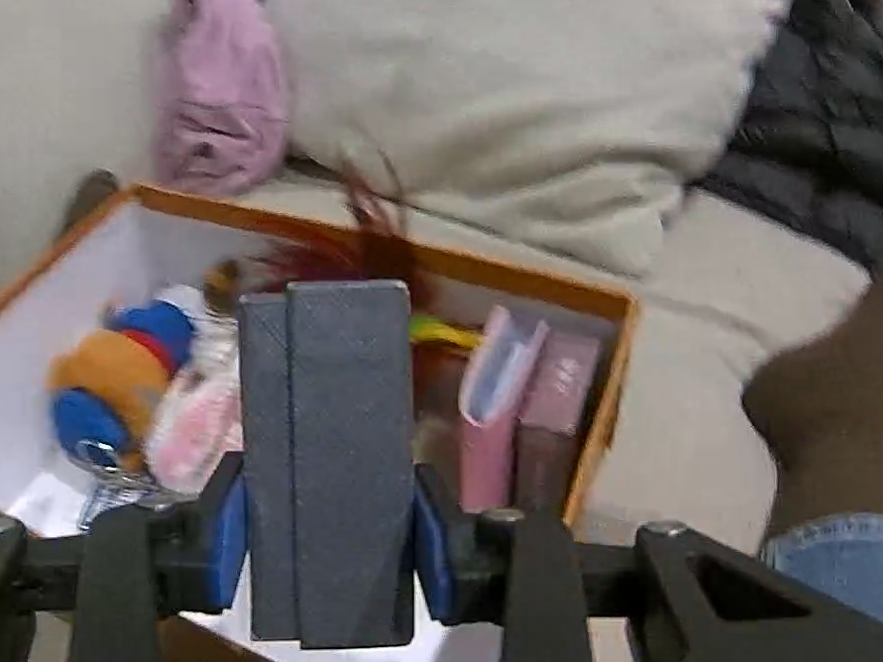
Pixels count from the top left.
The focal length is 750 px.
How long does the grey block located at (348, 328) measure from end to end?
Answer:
6.1 cm
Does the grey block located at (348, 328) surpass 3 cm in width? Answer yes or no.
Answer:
no
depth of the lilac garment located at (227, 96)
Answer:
59.5 cm
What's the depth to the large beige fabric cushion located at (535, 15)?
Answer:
53.0 cm
